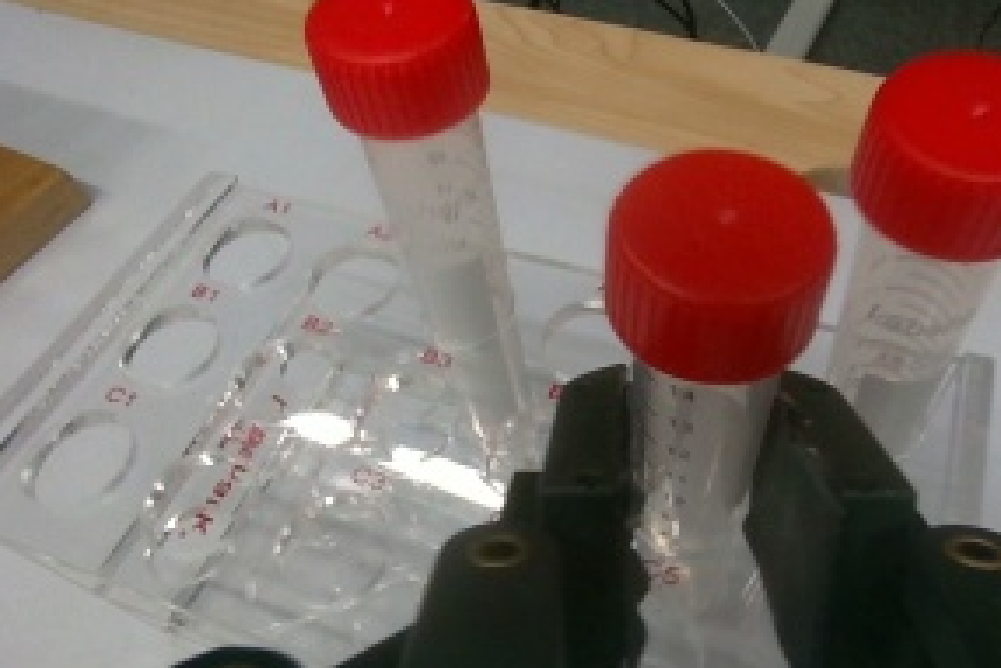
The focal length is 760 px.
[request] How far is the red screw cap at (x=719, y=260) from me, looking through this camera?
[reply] Depth: 2.1in.
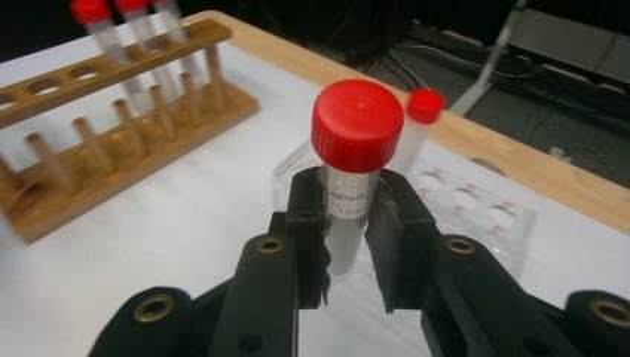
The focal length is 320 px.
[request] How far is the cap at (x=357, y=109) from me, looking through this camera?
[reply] Depth: 2.5in.
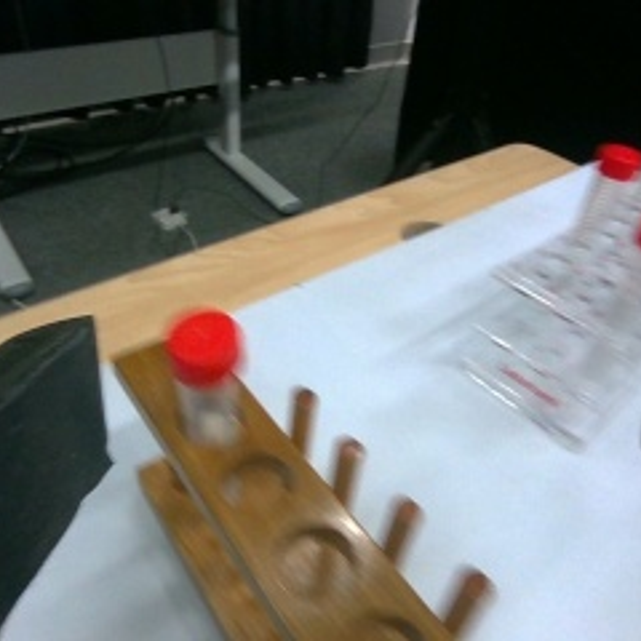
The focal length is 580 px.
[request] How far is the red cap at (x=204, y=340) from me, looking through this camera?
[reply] Depth: 6.2in.
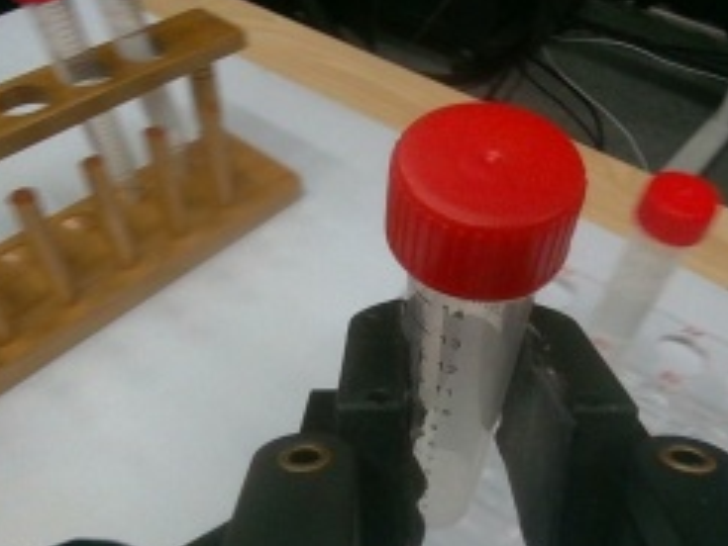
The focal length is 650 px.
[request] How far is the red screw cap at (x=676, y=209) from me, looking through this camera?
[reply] Depth: 6.8in.
